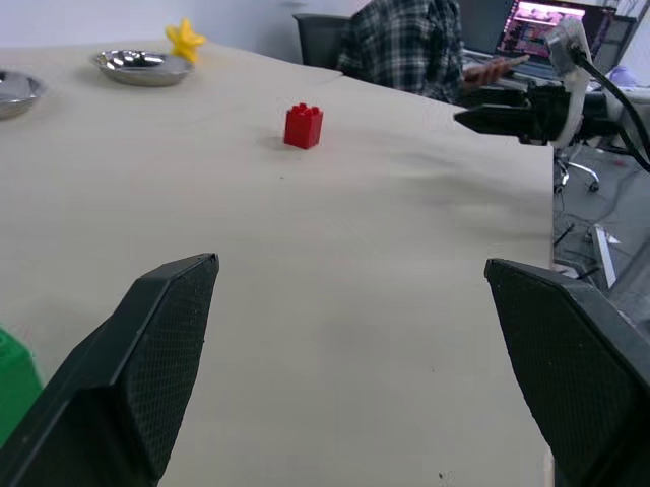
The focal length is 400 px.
How far back from the lens is point (542, 228)? (Unit: centimeters) Number only.
=> 36.9
At what distance from the camera does point (525, 253) appear? (Unit: centimeters) Number only.
=> 33.7
i need the depth for point (429, 212)
(Unit: centimeters) Number only.
=> 37.3
Determine the distance from point (525, 253) to point (148, 300). (Unit: centimeters) Number only.
=> 33.5
Seen from the camera, which is farther off, point (83, 70) or point (148, 300)?
=> point (83, 70)
please estimate depth for point (583, 358)
(Unit: centimeters) Number only.
=> 6.6
does point (266, 65) exceed 100 centimetres in distance from the camera
Answer yes or no.
=> no
